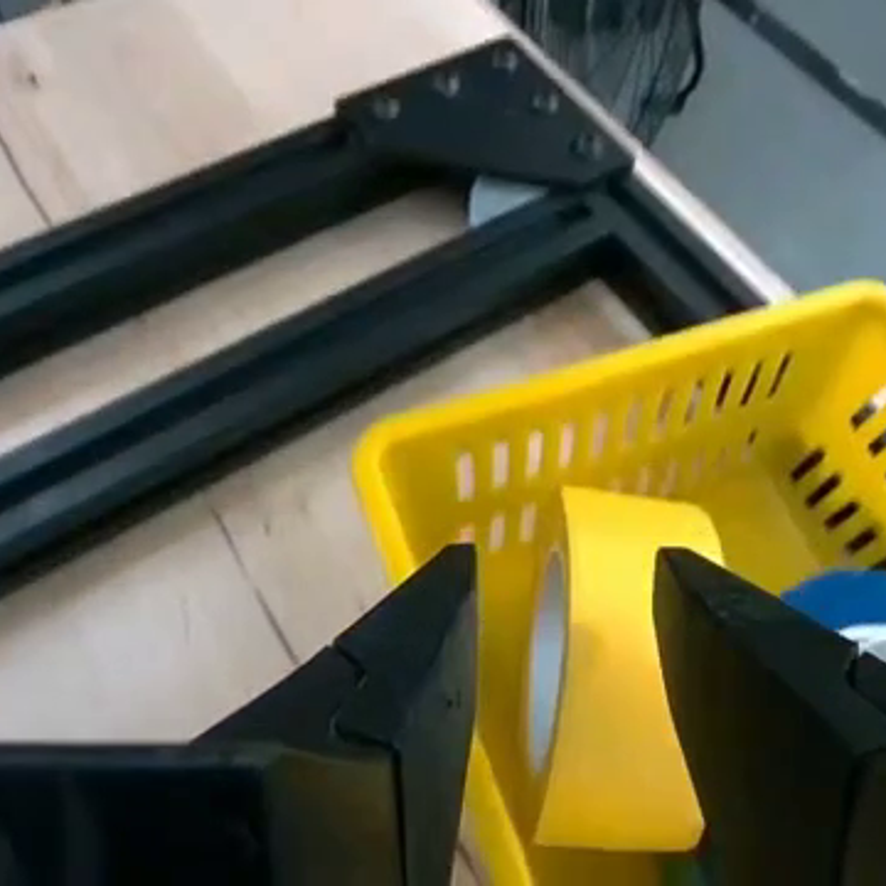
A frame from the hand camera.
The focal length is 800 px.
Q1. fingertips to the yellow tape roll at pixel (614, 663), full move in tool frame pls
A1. right: 0.8 centimetres; down: 1.4 centimetres; forward: 0.3 centimetres

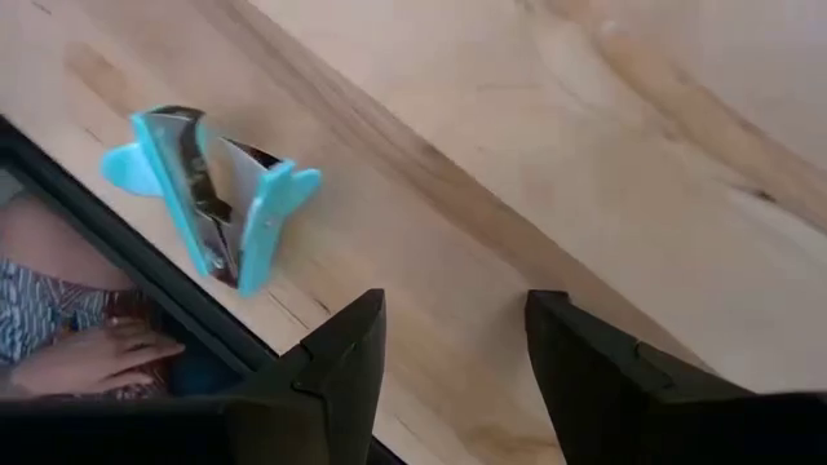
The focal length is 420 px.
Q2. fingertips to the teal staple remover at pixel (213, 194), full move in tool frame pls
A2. left: 7.0 centimetres; up: 2.4 centimetres; forward: 2.0 centimetres

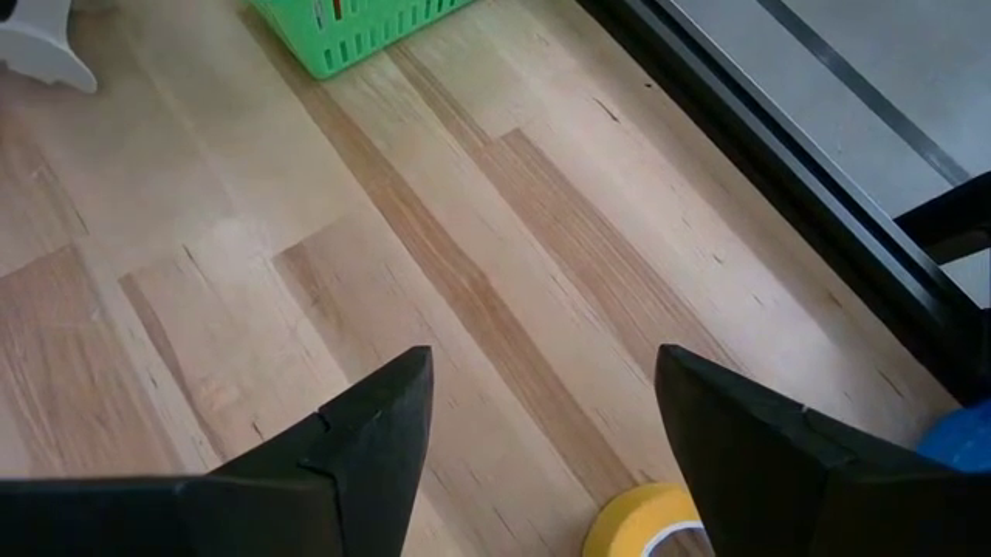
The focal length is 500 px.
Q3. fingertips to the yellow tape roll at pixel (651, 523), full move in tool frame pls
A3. right: 3.4 centimetres; down: 6.8 centimetres; forward: 2.0 centimetres

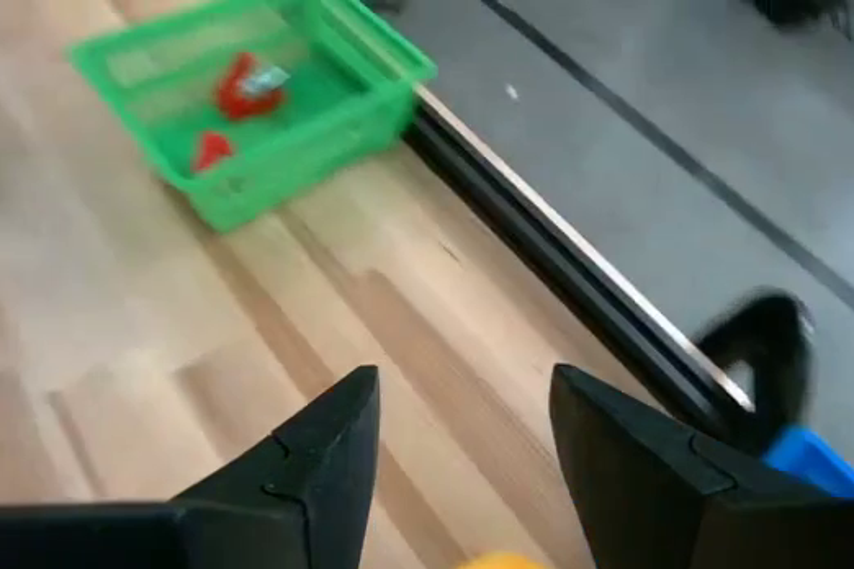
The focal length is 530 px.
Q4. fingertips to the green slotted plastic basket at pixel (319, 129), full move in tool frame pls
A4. left: 6.1 centimetres; up: 4.1 centimetres; forward: 17.3 centimetres

